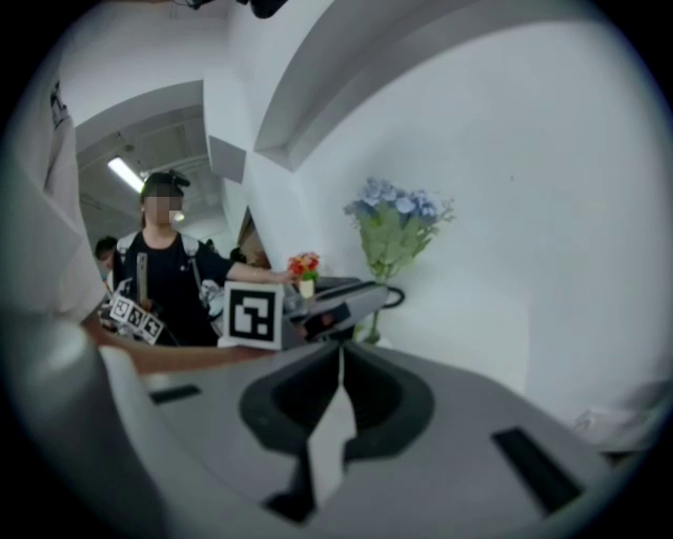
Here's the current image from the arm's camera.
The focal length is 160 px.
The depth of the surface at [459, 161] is 23.5 cm.
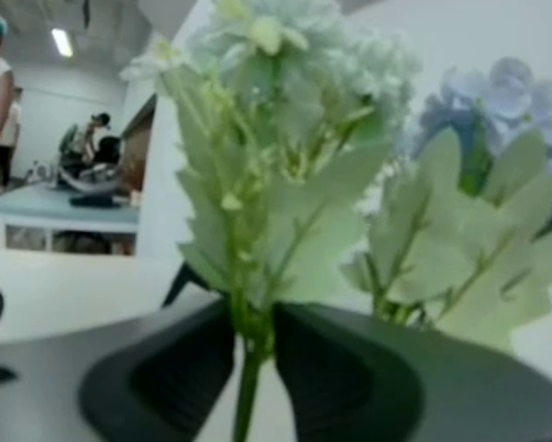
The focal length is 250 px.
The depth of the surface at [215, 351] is 9.2 cm.
